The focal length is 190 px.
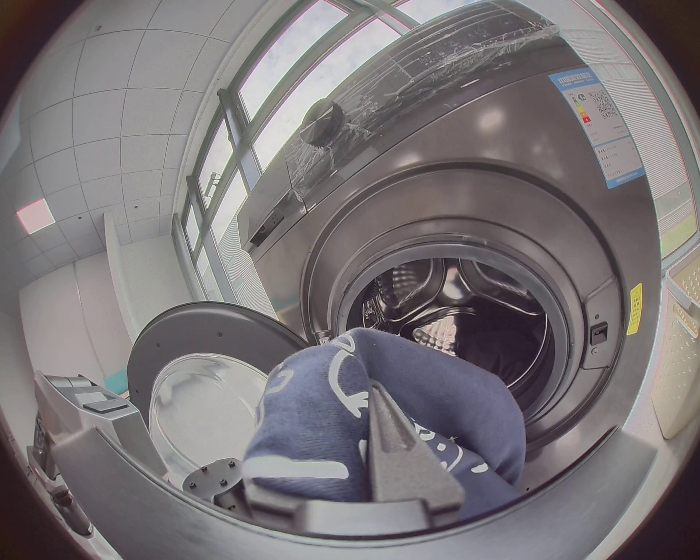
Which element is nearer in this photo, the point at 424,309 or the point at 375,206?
the point at 375,206

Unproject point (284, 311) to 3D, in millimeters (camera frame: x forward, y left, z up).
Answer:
(381, 139, -68)

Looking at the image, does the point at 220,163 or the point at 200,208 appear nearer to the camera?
the point at 220,163

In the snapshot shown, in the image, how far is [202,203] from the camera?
2.20 m

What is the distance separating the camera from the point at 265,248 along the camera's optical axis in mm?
343

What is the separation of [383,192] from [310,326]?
26.4cm

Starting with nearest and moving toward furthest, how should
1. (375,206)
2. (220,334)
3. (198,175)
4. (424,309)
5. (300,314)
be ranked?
(375,206)
(220,334)
(300,314)
(424,309)
(198,175)

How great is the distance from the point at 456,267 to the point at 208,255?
2958 mm

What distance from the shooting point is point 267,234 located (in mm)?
320

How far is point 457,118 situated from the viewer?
0.411 feet

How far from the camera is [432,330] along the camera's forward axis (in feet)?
1.64

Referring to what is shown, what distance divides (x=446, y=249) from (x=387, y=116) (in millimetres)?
150

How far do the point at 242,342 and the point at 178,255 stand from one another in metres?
4.09

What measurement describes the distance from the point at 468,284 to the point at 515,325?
0.485 feet

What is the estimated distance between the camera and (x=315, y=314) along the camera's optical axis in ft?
1.08

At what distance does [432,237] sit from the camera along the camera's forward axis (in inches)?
7.25

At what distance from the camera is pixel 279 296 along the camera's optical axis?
1.230ft

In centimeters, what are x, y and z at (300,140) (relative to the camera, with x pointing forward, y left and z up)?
(22.5, 6.9, 19.3)

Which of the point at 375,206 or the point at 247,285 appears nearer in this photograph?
the point at 375,206

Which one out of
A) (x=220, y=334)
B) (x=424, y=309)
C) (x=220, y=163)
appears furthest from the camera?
(x=220, y=163)

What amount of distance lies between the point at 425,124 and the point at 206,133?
295.7 centimetres

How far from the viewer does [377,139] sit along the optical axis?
170 millimetres

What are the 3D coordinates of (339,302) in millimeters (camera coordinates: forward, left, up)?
(288, 17, -36)
